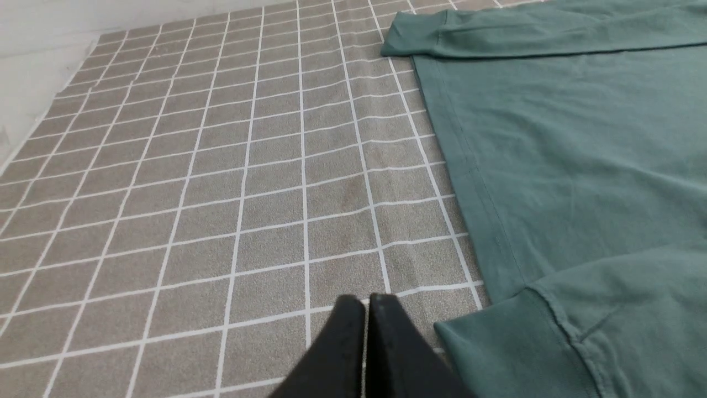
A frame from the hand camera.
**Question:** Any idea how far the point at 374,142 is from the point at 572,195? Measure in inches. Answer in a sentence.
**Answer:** The vector from the point at 374,142 to the point at 572,195 has a length of 6.2 inches.

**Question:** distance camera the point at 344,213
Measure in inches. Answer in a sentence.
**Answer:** The point at 344,213 lies at roughly 13.7 inches from the camera.

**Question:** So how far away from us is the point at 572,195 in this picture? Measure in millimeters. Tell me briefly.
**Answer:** The depth of the point at 572,195 is 329 millimeters.

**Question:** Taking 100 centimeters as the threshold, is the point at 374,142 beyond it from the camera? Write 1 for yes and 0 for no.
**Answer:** 0

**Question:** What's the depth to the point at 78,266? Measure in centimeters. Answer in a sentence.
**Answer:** The distance from the camera to the point at 78,266 is 34.3 centimeters.

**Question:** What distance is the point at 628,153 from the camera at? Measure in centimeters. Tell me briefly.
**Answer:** The depth of the point at 628,153 is 35.3 centimeters.

